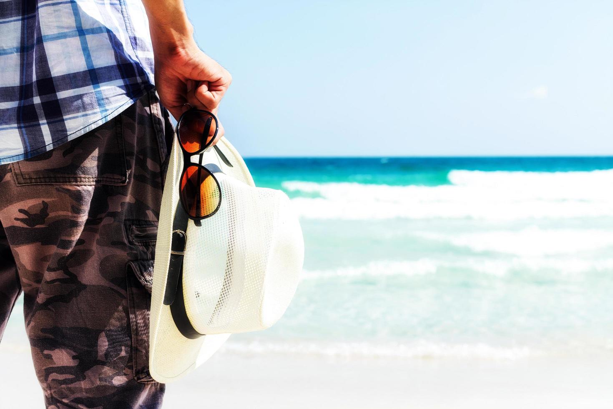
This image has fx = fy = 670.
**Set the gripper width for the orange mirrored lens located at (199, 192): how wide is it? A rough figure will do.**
0.06 m

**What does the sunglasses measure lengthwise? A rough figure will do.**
0.13 m

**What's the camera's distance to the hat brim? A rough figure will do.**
0.83 m

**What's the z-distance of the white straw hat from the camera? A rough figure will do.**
0.84 m

